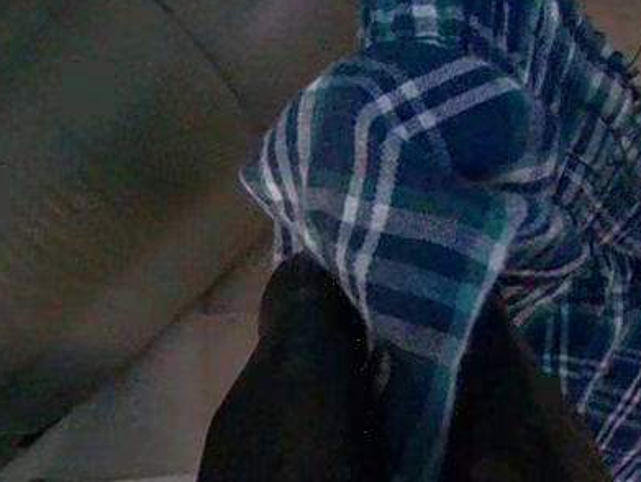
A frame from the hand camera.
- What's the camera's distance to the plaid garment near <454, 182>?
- 6 centimeters
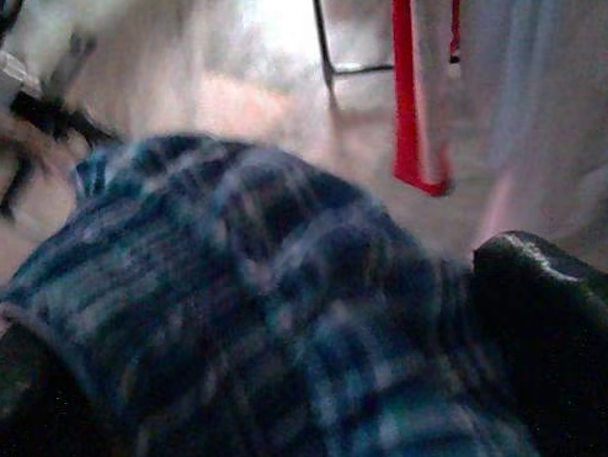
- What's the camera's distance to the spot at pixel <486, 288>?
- 9 centimeters
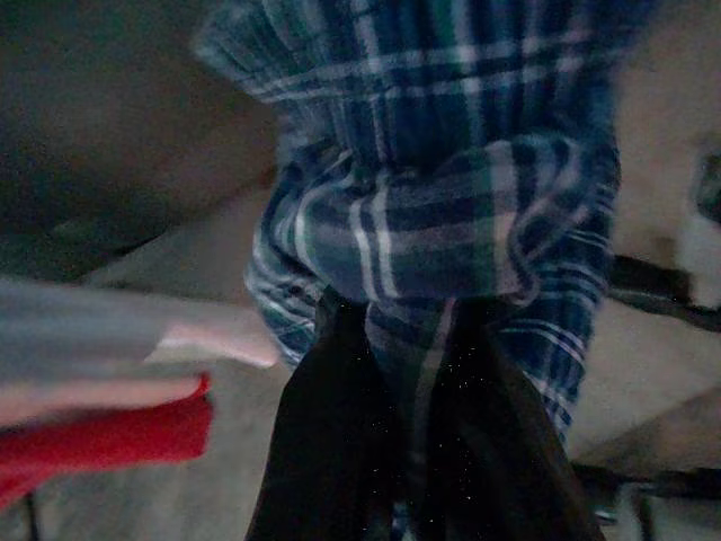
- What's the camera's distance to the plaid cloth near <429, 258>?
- 6 centimeters
